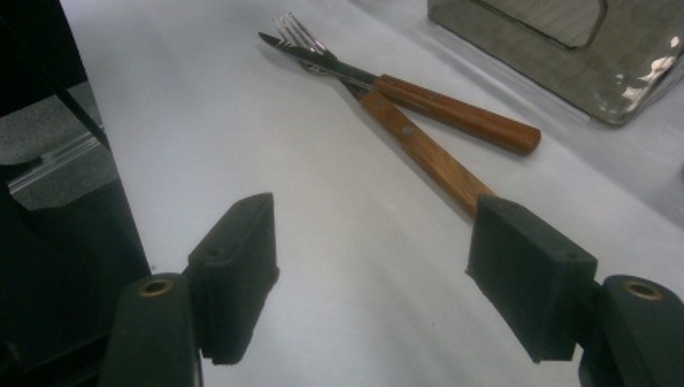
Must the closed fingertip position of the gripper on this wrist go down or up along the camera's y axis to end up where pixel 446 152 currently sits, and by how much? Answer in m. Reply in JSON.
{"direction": "up", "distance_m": 0.028}

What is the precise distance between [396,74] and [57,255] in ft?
0.809

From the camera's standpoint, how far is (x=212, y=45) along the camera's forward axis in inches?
11.03

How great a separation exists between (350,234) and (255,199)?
0.091 meters

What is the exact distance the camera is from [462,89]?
217 mm

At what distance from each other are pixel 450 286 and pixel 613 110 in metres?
0.124

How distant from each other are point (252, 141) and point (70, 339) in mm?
149

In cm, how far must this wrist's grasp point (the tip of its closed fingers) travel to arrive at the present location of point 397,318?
6.7

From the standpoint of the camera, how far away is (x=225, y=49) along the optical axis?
0.276 meters

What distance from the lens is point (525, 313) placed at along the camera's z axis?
0.253 ft

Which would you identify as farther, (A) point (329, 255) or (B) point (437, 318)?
(A) point (329, 255)

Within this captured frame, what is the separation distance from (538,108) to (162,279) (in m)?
0.210

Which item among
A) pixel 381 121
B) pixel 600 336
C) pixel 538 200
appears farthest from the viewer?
pixel 381 121

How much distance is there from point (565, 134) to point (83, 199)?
44.0 centimetres

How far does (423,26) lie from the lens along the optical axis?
253 millimetres

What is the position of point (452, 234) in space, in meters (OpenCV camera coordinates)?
(0.054, 0.020, 0.171)

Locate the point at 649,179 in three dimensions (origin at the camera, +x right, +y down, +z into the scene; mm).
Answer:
(150, -7, 170)

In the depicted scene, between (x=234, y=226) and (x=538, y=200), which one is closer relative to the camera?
(x=234, y=226)

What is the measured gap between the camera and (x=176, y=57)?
0.280 m

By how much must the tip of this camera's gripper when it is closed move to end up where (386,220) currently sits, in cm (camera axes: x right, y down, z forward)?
(1.4, 0.7, 6.8)

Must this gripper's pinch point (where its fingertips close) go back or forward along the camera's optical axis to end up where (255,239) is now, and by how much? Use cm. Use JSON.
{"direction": "back", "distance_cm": 3.1}

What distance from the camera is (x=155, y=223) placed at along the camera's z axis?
0.201 meters

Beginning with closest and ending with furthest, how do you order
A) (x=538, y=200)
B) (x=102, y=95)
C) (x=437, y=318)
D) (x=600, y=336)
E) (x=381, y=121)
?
(x=600, y=336) < (x=437, y=318) < (x=538, y=200) < (x=381, y=121) < (x=102, y=95)

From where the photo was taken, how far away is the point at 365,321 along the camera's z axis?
0.516ft

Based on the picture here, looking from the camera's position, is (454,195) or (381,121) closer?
(454,195)

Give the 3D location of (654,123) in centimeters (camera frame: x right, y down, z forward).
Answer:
(16.6, -3.7, 18.5)

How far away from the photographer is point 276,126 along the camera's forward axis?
8.86 inches
